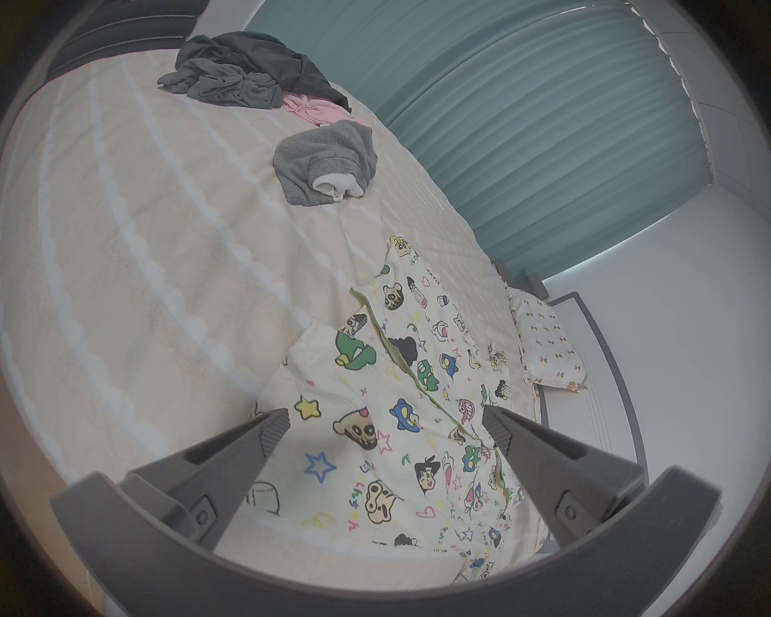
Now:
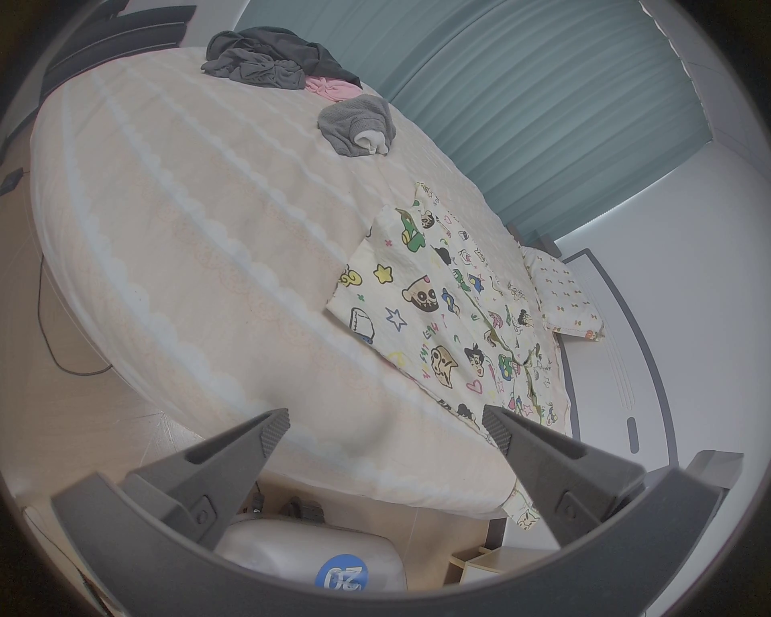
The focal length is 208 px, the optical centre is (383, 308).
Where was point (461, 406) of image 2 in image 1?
[400, 537]
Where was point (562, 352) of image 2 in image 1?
[541, 402]
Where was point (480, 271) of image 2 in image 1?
[457, 345]
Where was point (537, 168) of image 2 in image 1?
[532, 206]
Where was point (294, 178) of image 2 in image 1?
[205, 262]
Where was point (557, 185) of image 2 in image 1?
[551, 225]
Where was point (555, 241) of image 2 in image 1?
[543, 281]
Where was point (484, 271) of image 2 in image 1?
[461, 344]
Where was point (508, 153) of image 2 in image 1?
[504, 189]
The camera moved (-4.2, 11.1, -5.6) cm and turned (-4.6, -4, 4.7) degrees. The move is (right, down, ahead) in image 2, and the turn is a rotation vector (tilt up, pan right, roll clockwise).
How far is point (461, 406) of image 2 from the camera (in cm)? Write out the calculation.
Same point in image 1: (400, 537)
Lens distortion: too large to triangulate
Depth ≈ 21.9 cm
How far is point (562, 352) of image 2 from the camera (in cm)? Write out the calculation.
Same point in image 1: (541, 402)
Lens distortion: too large to triangulate
Depth ≈ 90.1 cm
